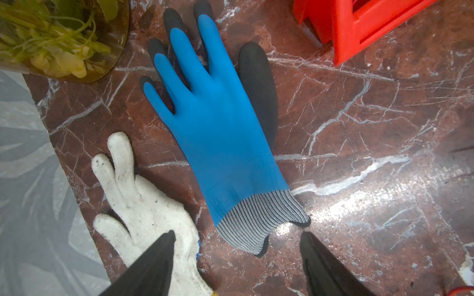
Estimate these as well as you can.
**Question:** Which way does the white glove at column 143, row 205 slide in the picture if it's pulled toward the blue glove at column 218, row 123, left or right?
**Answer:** right

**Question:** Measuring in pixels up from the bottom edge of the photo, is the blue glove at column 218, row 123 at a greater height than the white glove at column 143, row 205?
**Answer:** yes

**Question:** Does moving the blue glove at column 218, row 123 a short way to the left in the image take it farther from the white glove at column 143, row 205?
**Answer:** no

